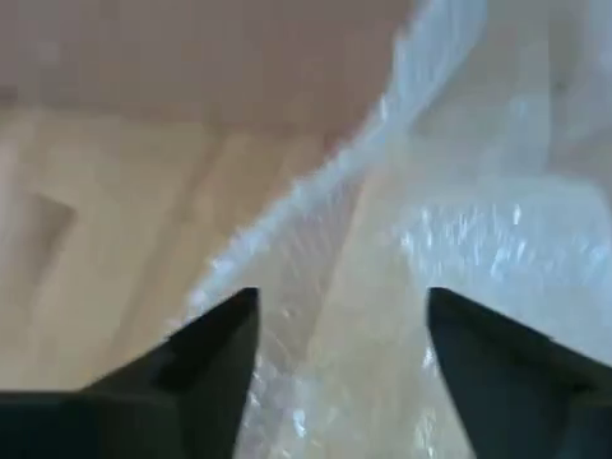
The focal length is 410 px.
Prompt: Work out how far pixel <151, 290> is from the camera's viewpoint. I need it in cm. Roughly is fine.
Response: ~22 cm

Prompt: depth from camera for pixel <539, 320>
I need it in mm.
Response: ~221 mm

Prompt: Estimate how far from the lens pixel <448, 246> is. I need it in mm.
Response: ~228 mm

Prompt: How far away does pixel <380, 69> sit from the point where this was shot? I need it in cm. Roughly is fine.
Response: ~18 cm

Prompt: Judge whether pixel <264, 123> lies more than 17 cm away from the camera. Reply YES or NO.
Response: YES

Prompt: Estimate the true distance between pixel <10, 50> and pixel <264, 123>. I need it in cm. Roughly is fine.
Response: ~13 cm

